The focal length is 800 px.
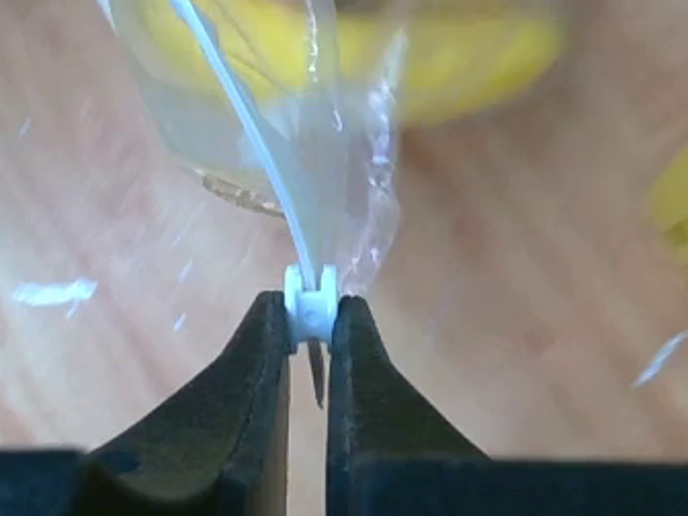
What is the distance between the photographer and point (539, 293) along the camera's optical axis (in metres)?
0.323

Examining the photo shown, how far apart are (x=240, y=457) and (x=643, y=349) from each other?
0.275m

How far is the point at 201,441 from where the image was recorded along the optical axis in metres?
0.083

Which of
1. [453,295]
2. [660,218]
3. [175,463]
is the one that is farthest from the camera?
[453,295]

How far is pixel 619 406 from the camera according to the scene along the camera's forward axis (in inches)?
12.52

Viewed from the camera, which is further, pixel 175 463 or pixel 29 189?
pixel 29 189

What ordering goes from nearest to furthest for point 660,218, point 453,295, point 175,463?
point 175,463 < point 660,218 < point 453,295

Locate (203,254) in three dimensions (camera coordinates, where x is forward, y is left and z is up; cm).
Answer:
(33.2, 5.8, 0.2)

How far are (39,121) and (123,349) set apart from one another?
0.343 feet

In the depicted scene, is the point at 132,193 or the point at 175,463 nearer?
the point at 175,463

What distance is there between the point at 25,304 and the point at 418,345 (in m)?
0.164

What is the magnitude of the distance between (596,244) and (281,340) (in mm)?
233

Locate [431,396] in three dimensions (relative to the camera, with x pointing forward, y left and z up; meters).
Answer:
(0.322, -0.035, -0.055)

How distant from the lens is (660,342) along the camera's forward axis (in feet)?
1.045

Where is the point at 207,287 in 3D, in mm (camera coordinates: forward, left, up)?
(331, 56, -12)

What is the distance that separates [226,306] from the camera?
1.082 ft

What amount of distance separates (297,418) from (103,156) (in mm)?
248

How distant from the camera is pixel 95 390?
1.085 feet

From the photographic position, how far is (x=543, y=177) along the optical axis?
1.070 ft

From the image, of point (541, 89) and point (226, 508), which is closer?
point (226, 508)

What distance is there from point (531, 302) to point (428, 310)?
4.1 centimetres

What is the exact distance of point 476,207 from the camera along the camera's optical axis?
0.327 metres

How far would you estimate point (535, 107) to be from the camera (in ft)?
1.078
